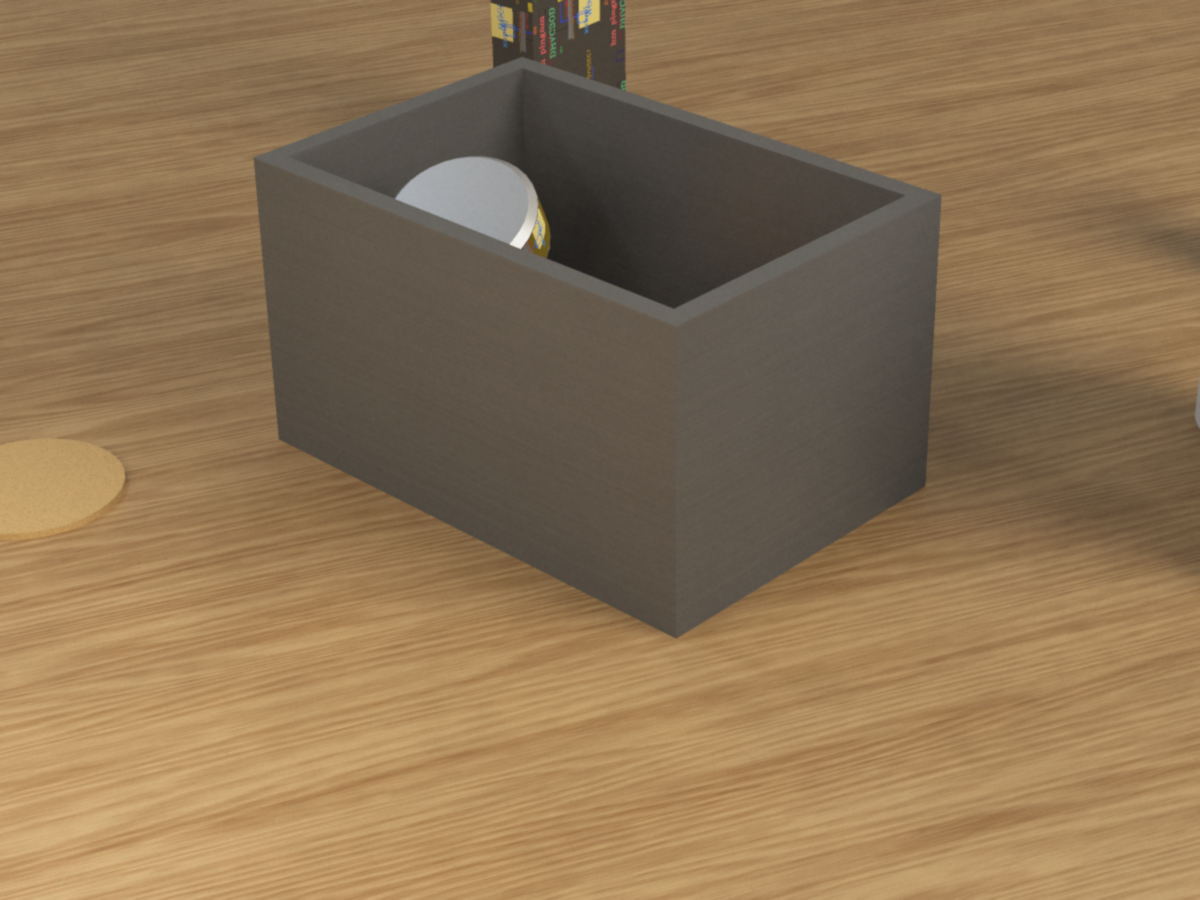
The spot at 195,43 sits 1.97 m from the camera.
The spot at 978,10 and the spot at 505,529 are 0.89 m apart.
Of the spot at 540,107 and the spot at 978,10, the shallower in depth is the spot at 540,107.
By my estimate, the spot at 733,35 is 1.96 m from the camera.
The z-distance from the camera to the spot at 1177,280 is 1.56 m.
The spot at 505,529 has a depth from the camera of 1.28 m.
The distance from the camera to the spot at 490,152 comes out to 1.43 m.
